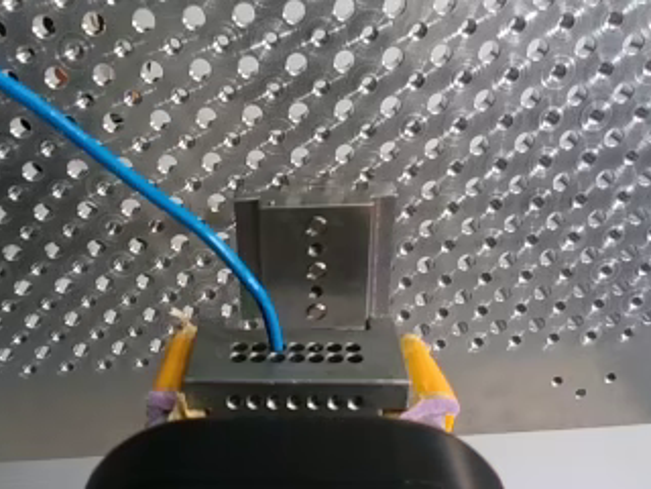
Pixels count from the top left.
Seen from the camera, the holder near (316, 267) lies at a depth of 16.3 centimetres.
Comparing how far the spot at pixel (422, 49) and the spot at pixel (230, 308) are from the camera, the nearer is the spot at pixel (422, 49).
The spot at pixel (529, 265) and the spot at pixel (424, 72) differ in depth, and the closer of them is the spot at pixel (424, 72).
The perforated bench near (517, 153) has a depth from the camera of 28.7 centimetres.
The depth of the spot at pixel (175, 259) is 29.5 centimetres.
